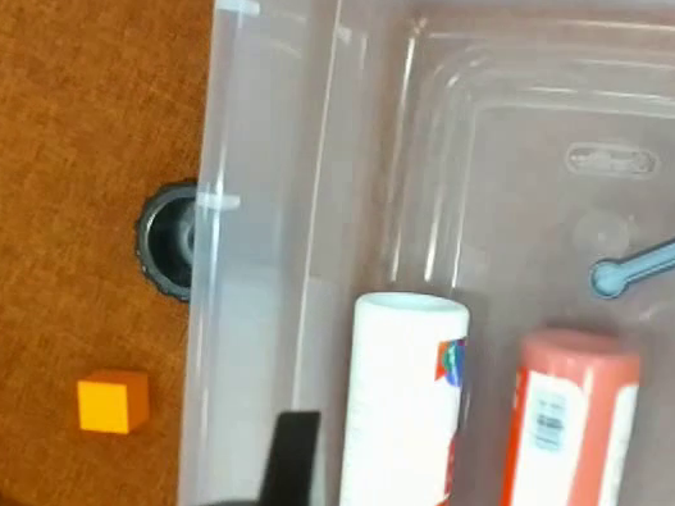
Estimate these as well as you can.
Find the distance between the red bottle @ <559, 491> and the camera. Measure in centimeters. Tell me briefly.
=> 41.6 cm or so.
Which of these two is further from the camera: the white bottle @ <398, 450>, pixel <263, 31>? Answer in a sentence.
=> The white bottle @ <398, 450> is farther.
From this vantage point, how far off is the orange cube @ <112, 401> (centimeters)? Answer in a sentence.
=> The camera is 48.4 cm from the orange cube @ <112, 401>.
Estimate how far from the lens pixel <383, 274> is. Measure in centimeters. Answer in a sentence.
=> It's about 46.3 cm away.
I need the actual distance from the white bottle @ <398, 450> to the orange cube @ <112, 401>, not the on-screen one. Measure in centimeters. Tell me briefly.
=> Estimated: 15.6 cm.
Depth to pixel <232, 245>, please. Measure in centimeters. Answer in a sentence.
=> It's roughly 35.2 cm from the lens.
